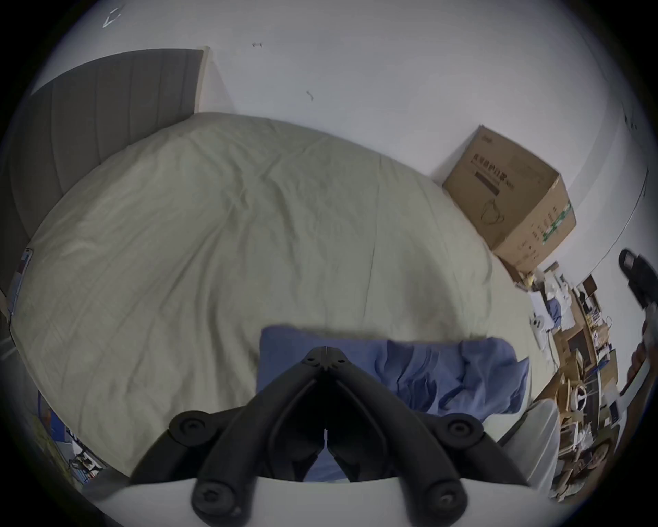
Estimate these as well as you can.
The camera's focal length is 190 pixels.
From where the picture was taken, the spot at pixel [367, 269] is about 30.3cm away.
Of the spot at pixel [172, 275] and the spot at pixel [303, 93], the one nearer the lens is the spot at pixel [172, 275].
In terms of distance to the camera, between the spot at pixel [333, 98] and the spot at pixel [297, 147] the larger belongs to the spot at pixel [333, 98].
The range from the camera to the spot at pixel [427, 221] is 52.3cm.
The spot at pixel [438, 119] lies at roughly 75.1cm from the camera.
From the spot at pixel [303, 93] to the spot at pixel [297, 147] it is 45.8cm.
